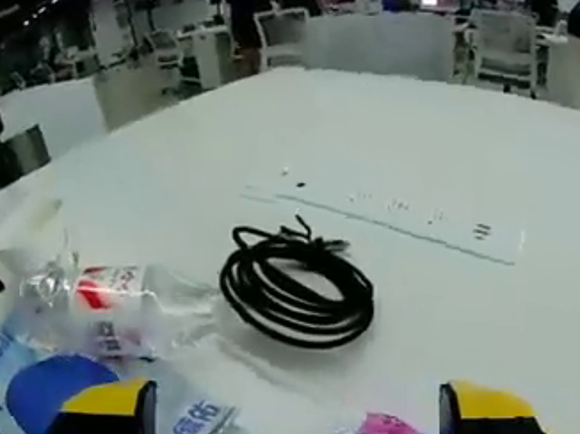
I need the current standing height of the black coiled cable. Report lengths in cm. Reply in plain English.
I'd say 4.1 cm.
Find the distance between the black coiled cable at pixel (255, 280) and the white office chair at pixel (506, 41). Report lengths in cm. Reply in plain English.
roughly 297.2 cm
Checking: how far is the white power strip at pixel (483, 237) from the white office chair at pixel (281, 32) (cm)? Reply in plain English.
I get 281.4 cm.
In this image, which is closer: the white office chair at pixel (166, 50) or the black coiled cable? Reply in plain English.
Should be the black coiled cable.
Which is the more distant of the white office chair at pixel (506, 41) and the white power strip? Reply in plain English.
Farther: the white office chair
